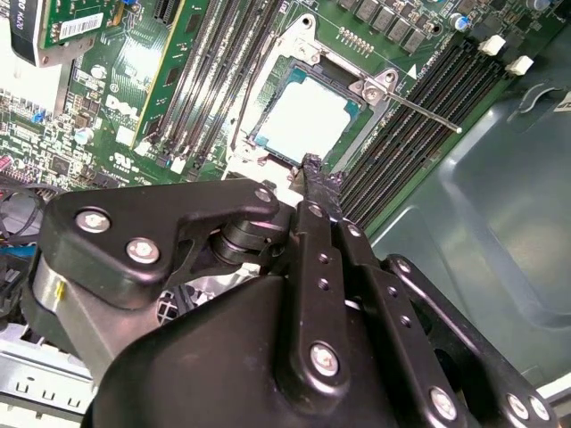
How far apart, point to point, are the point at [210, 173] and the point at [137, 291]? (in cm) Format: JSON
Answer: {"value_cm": 18.4}
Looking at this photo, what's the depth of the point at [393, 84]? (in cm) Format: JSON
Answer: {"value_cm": 20.4}
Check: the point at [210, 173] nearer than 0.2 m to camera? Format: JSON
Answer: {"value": false}
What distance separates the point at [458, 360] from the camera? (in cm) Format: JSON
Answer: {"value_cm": 9.5}
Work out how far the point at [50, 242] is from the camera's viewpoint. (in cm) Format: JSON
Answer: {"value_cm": 6.7}
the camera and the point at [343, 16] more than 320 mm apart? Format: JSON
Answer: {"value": false}
